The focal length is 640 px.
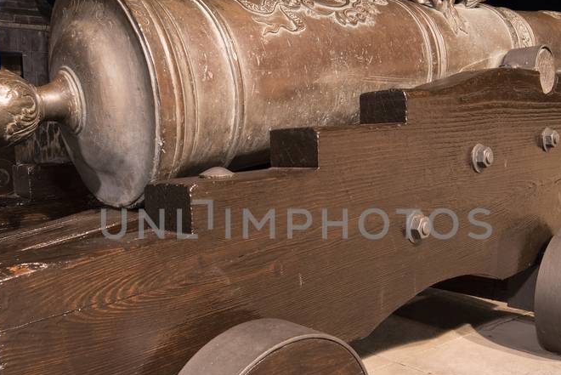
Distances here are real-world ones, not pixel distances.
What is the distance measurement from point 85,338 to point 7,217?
1.19 meters

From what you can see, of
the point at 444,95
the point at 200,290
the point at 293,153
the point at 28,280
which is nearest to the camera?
the point at 28,280

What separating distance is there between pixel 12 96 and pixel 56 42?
0.97ft

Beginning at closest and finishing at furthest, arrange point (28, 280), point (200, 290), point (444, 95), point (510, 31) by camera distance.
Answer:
point (28, 280) → point (200, 290) → point (444, 95) → point (510, 31)

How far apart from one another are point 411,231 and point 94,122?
3.00 ft

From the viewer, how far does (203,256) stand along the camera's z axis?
1333 millimetres

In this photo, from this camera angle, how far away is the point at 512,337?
2.64 m

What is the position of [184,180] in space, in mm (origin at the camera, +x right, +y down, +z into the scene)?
(-201, -12, 1351)

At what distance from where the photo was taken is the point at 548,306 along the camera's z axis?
7.35 ft

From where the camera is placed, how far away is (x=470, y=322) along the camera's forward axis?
284cm

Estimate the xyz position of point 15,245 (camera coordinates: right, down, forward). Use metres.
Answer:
(-0.62, 0.14, 1.53)

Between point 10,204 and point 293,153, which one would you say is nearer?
point 293,153

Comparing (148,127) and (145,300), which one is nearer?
(145,300)

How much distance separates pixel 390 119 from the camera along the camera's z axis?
5.90 feet

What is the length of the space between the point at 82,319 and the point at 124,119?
0.61m

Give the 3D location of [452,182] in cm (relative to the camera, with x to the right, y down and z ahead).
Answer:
(54, -1, 200)

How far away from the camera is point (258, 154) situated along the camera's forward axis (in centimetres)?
189

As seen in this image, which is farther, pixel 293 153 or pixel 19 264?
pixel 293 153

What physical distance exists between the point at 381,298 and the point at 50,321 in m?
0.95

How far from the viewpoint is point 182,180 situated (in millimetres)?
1351

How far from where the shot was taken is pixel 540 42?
264 cm

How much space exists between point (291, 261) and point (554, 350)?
1.32m

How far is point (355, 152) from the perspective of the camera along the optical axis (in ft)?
5.39
